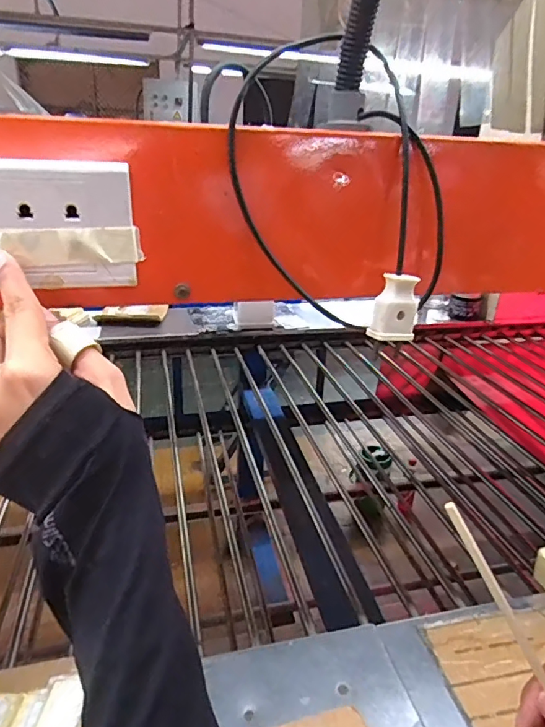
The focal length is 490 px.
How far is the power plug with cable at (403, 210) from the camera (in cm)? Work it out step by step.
Edges: (311, 38), (421, 308)
True size ≈ 19.0 cm
Size in pixels = √((421 − 311)² + (308 − 38)²) = 292 px
Distance = focal length × true size ÷ size in pixels = 490 × 19.0 ÷ 292 = 31.9 cm
